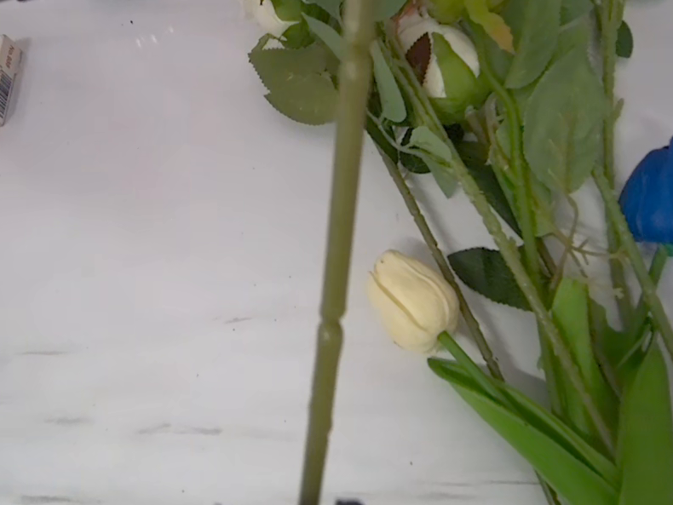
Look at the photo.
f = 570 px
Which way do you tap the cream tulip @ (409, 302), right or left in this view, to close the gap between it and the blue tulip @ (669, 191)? right
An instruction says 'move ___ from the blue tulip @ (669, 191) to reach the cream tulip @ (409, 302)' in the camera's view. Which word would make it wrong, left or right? right
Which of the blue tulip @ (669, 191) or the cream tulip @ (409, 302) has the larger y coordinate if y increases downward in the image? the cream tulip
